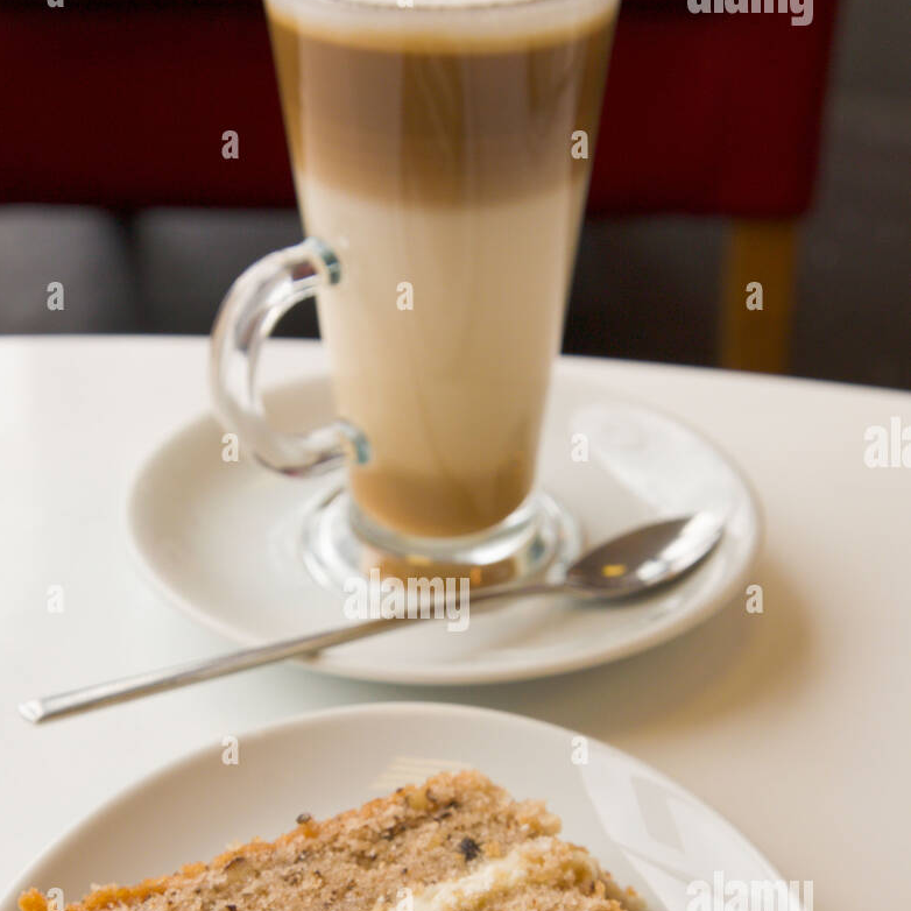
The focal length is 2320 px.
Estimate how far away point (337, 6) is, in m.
0.51
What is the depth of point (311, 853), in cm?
46.3
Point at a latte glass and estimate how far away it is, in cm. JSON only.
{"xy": [430, 223], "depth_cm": 53.6}
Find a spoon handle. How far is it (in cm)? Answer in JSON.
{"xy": [247, 659], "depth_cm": 51.5}
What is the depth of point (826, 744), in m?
0.52
